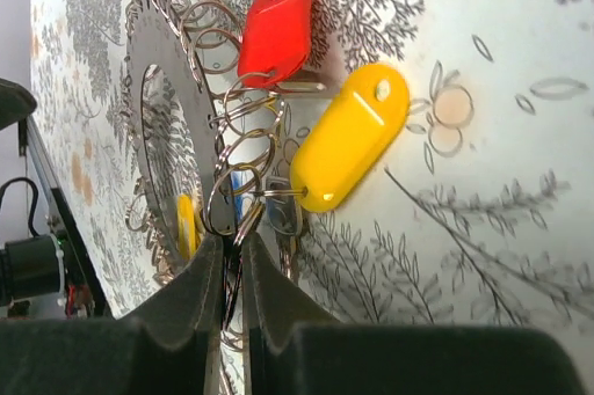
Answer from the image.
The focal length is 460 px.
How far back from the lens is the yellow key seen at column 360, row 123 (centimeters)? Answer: 12.4 cm.
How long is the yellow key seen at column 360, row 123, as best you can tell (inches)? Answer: 1.9 in.
